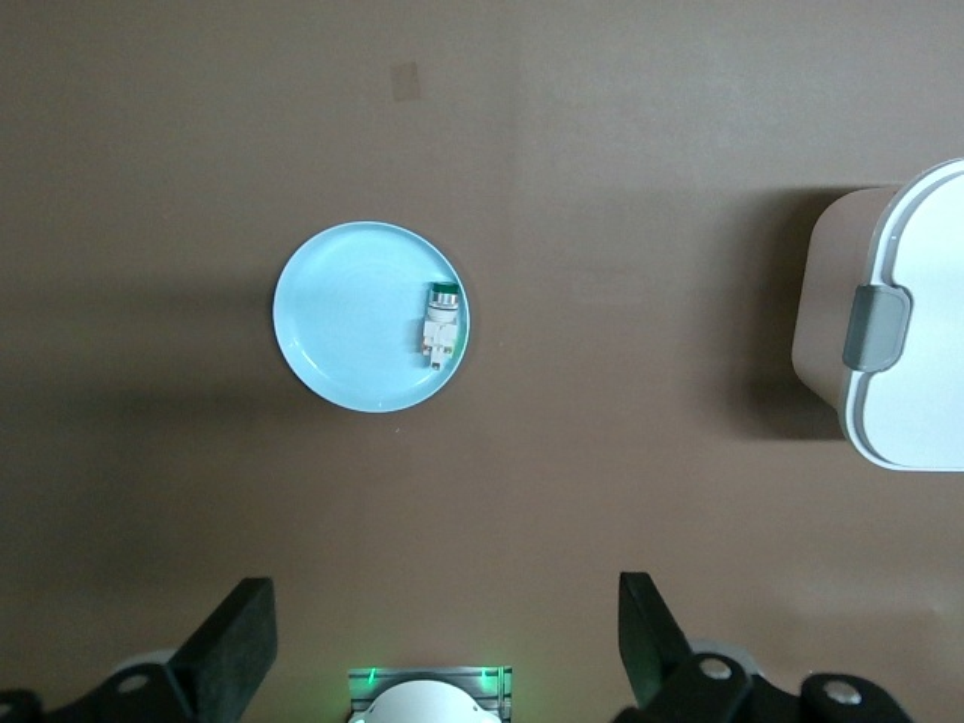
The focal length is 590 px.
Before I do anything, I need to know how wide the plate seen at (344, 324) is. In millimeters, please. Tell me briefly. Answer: The breadth of the plate seen at (344, 324) is about 189mm.
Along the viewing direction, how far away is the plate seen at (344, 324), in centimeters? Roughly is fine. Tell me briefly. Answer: Along the camera's viewing axis, the plate seen at (344, 324) is 57cm out.
